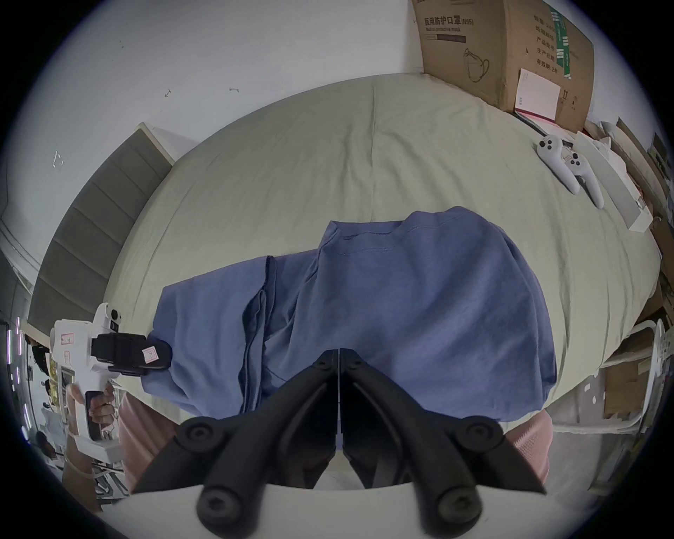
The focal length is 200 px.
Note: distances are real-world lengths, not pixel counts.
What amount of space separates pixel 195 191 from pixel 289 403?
550 millimetres

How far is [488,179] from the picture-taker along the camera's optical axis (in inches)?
7.89

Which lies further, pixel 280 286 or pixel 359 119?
pixel 359 119

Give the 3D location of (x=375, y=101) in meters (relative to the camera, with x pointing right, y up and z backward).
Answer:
(0.103, 0.447, -0.400)

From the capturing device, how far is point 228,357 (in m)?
0.16

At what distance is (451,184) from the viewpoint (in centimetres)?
20.9

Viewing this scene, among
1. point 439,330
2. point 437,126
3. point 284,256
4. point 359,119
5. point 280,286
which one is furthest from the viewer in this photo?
point 359,119

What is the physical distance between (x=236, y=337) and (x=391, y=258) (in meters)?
0.16

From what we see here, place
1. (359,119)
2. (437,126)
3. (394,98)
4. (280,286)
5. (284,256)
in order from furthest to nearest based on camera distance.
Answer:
1. (394,98)
2. (359,119)
3. (437,126)
4. (284,256)
5. (280,286)

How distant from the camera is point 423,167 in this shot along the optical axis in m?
0.23

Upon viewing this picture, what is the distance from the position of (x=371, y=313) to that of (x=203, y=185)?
51.3cm

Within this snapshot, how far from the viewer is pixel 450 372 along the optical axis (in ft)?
0.37

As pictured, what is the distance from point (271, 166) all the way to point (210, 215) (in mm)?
149

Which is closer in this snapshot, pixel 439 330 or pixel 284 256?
pixel 439 330

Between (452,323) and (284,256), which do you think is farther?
(284,256)

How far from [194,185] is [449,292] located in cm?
62.4

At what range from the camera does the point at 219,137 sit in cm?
66.1

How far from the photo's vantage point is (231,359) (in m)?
0.15

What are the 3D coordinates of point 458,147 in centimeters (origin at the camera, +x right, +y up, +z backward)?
(19.5, 19.7, -24.2)

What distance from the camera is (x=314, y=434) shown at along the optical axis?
0.06 meters

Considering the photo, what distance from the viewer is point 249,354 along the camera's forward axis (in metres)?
0.16

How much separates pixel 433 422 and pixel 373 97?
26.17 inches

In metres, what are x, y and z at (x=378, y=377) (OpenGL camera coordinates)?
(0.017, -0.045, -0.075)
